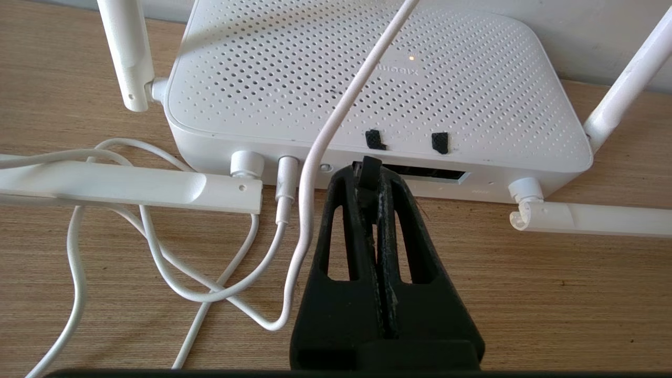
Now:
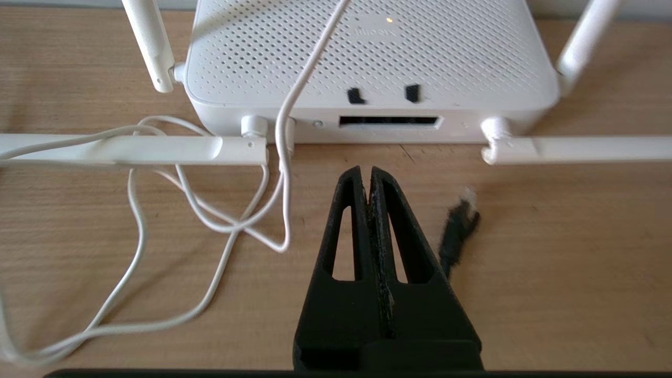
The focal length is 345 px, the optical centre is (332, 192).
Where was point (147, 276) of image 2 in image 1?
[78, 356]
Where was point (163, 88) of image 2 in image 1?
[135, 106]
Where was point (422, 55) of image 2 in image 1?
[449, 101]
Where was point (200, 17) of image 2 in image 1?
[193, 28]
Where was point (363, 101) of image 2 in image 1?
[384, 145]
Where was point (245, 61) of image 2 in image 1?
[244, 84]
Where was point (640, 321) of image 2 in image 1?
out of view
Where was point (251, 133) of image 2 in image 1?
[244, 173]
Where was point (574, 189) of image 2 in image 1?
[603, 263]
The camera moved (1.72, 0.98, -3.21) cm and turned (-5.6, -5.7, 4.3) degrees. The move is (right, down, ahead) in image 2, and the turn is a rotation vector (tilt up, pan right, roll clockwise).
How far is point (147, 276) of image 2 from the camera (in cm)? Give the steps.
In image 1: (78, 356)
Lens distortion: small
Without the rotation = (78, 356) rotated by (5.6, 5.7, -4.3) degrees = (146, 323)
Disparity in y = 323 − 276 = 47 px
Pixels from centre = 323 − 192 = 131 px
Depth = (focal length × move down − pixels from centre × move ahead) / disparity = (345 × 0.98 − 131 × (-3.21)) / 47 = (338.1 − (-420.51)) / 47 = 758.61 / 47 = 16.1 cm
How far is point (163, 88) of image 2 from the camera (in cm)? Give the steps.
In image 1: (135, 106)
Lens distortion: small
Without the rotation = (135, 106) rotated by (5.6, 5.7, -4.3) degrees = (167, 88)
Disparity in x = 167 − 163 = 4 px, too small to triangulate
Depth by eye ≈ 18.2 cm
